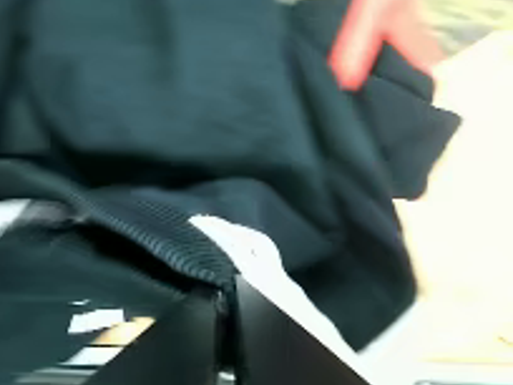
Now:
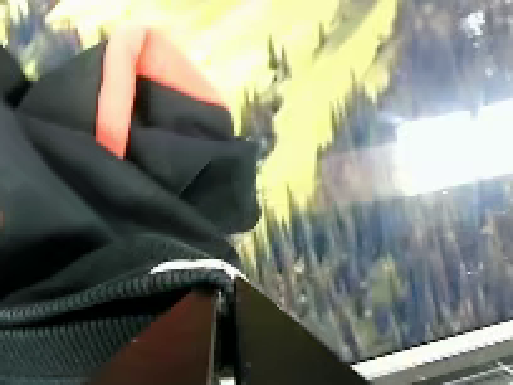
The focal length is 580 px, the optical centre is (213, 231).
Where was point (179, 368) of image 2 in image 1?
on the gripper
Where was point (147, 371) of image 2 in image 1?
on the gripper
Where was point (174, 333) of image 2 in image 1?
on the gripper
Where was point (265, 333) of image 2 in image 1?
on the gripper
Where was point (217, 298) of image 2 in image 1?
on the gripper
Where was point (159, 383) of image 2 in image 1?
on the gripper
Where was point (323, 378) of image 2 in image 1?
on the gripper
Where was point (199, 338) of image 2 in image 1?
on the gripper
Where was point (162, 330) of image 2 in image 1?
on the gripper
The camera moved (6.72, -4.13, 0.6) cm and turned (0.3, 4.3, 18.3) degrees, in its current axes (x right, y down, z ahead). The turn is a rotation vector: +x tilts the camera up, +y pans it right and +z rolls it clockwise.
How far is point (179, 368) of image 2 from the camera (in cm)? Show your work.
In image 1: it moves with the camera, so can't triangulate
Estimated depth ≈ 10.9 cm
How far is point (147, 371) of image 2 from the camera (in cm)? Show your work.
In image 1: it moves with the camera, so can't triangulate
Estimated depth ≈ 10.6 cm
